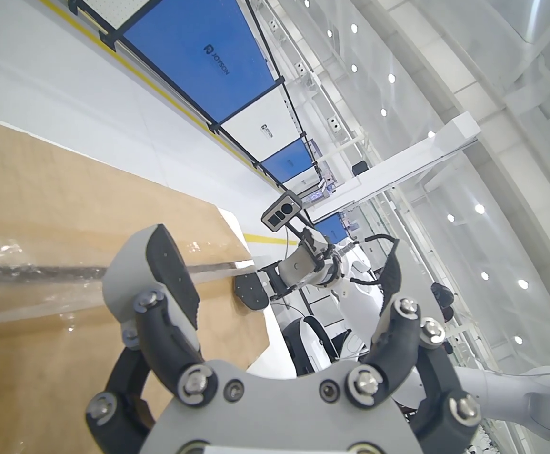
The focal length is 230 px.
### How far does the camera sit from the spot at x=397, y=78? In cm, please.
516.3 cm

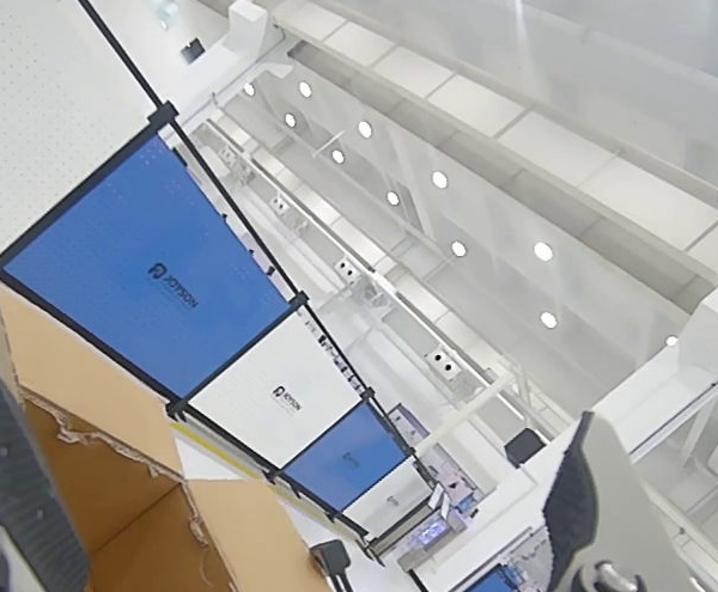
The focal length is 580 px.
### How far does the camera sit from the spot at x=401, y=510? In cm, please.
610.8 cm

